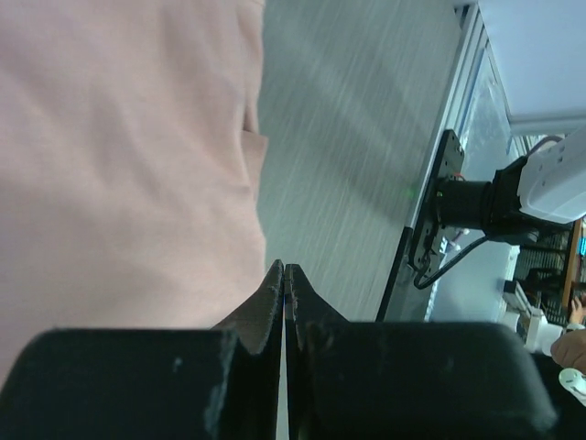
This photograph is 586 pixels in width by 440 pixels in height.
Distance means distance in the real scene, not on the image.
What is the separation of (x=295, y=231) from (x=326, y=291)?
75mm

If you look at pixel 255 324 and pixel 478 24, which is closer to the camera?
pixel 255 324

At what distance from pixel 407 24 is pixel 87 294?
409 mm

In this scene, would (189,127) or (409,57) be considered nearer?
(189,127)

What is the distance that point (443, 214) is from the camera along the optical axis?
1.515 feet

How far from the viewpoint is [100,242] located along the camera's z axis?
0.16 meters

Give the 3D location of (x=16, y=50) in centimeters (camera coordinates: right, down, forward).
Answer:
(-10.0, -6.1, 12.8)

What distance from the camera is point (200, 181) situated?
18.8cm

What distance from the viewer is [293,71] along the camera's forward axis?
0.27 metres

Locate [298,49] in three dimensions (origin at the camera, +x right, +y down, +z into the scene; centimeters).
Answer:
(0.4, -13.3, 27.6)

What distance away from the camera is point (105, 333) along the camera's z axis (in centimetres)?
3.4

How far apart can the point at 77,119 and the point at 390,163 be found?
1.048 feet

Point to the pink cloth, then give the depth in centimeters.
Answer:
[119,137], 15.7 centimeters

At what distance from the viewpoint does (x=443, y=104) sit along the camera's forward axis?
0.49 metres

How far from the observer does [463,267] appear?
23.87 inches

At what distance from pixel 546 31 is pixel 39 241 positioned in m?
0.69

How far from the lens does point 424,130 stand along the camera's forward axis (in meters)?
0.45

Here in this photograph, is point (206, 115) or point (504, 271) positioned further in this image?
point (504, 271)
